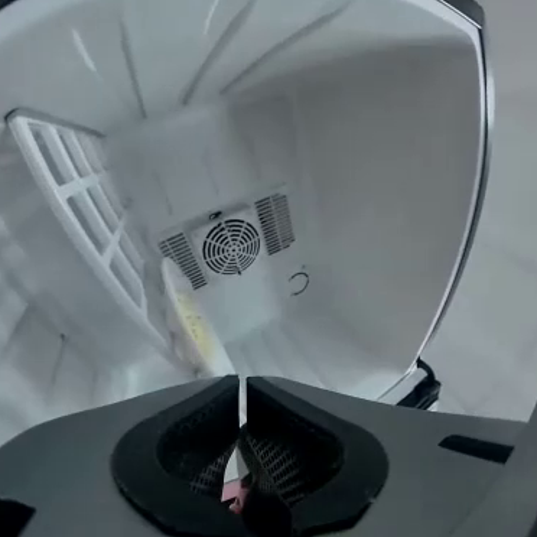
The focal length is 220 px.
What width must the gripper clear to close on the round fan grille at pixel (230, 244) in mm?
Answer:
82 mm, roughly.
